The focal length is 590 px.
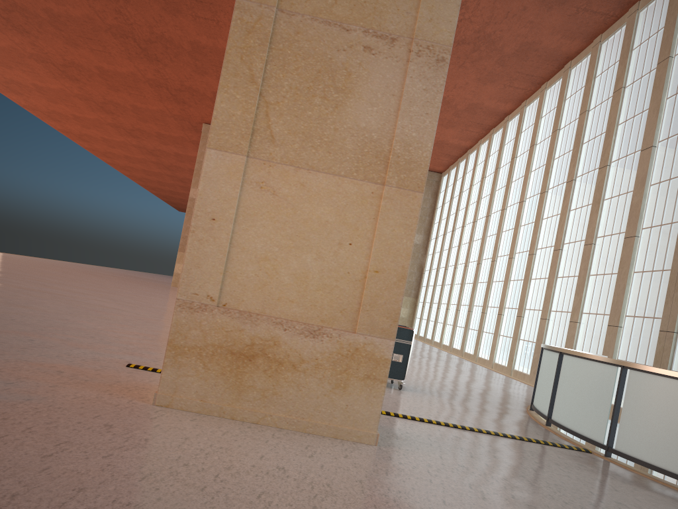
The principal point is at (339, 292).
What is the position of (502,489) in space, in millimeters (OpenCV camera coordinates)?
(1970, 2360, 7042)

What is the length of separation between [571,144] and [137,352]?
2601 centimetres

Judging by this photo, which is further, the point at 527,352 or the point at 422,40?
the point at 527,352

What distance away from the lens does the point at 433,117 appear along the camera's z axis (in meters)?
8.09

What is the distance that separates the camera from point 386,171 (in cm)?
807

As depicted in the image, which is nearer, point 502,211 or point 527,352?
point 527,352

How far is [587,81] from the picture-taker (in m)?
29.5

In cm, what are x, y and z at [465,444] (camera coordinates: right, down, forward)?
(200, 240, 929)

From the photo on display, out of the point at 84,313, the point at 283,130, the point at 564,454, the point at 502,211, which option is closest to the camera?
the point at 283,130

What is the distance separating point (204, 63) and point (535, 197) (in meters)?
26.4

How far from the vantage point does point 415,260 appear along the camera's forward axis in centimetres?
6253

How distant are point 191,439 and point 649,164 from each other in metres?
21.7

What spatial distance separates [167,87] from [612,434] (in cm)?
4983

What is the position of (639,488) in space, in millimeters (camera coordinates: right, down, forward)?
(4382, 2855, 8550)

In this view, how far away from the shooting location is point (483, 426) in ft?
37.2

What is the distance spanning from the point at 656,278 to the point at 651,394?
12.6 m

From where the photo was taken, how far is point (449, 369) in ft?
77.7

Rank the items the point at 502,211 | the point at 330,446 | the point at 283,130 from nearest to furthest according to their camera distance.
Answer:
the point at 330,446 < the point at 283,130 < the point at 502,211

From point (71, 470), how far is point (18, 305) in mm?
13166

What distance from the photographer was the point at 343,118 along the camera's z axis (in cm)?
804

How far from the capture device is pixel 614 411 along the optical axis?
1052cm

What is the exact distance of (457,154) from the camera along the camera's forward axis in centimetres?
5452

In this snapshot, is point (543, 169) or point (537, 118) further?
point (537, 118)
